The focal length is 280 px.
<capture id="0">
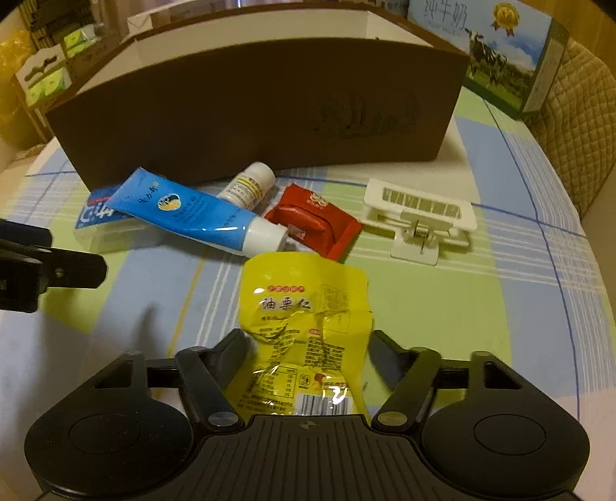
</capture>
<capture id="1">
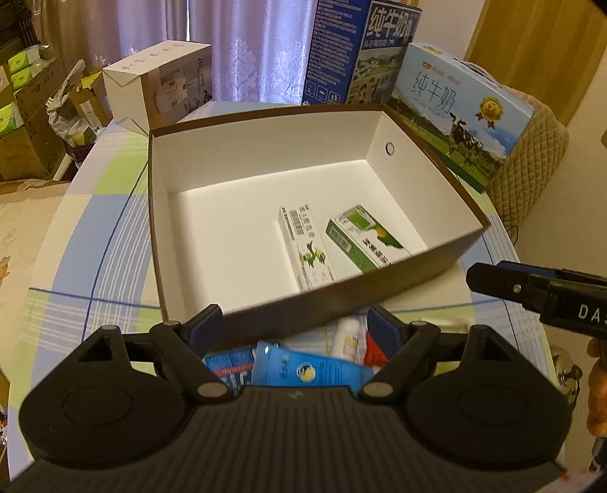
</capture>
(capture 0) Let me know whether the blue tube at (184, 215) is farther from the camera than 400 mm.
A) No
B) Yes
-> A) No
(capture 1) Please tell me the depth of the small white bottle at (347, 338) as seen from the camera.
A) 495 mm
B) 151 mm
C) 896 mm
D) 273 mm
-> D) 273 mm
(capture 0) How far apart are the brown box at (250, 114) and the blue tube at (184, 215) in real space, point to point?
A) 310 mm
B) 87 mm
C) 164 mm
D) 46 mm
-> B) 87 mm
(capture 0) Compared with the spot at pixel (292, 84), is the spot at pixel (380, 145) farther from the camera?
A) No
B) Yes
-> B) Yes
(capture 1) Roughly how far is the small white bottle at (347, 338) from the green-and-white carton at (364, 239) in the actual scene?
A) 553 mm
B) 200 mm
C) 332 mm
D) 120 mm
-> D) 120 mm
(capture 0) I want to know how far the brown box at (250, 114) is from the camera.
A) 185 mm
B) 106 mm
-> A) 185 mm
